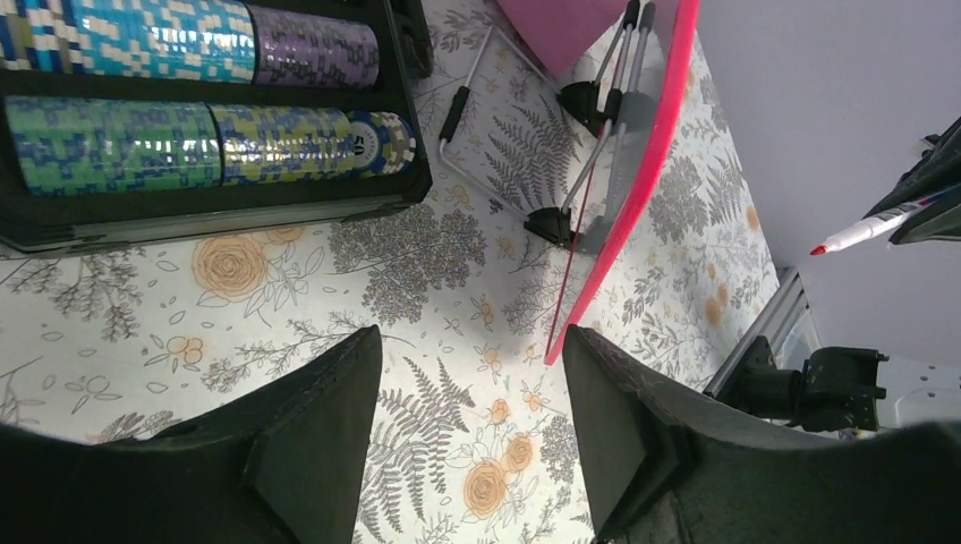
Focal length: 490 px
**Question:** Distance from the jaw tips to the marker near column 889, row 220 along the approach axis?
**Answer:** about 9.5 centimetres

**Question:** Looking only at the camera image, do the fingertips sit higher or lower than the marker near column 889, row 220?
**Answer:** lower

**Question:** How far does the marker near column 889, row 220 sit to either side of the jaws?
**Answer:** 20.5 centimetres right

